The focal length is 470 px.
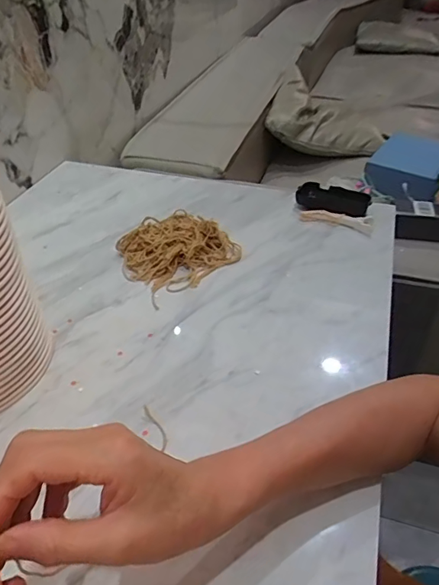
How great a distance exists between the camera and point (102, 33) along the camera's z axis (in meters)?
0.93

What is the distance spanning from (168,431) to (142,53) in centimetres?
96.6

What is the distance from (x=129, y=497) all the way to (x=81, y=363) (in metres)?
0.27

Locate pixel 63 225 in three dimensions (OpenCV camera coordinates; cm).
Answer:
(-23.4, -10.1, 69.9)

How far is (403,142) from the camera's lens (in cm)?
124.7

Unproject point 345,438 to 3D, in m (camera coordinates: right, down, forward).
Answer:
(0.092, 0.106, 0.341)

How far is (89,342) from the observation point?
52.2 centimetres

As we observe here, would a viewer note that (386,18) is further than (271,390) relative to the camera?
Yes

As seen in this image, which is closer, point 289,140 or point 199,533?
point 199,533

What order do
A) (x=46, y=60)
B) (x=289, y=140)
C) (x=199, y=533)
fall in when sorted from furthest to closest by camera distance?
(x=289, y=140) → (x=46, y=60) → (x=199, y=533)

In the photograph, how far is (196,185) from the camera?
30.78 inches

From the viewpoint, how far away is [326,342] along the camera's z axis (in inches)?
20.43

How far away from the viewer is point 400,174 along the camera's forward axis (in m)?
1.12

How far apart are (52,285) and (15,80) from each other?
14.33 inches

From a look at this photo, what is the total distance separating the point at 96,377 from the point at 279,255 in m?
0.29

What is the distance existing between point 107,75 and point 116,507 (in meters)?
0.93

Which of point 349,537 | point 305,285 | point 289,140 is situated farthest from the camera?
point 289,140

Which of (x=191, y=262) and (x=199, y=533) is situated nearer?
(x=199, y=533)

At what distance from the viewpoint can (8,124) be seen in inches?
28.96

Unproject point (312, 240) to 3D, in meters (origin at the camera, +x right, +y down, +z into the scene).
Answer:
(0.131, -0.074, 0.656)

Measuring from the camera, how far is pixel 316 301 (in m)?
0.57

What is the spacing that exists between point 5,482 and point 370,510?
0.28 metres

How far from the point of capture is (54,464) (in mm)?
244
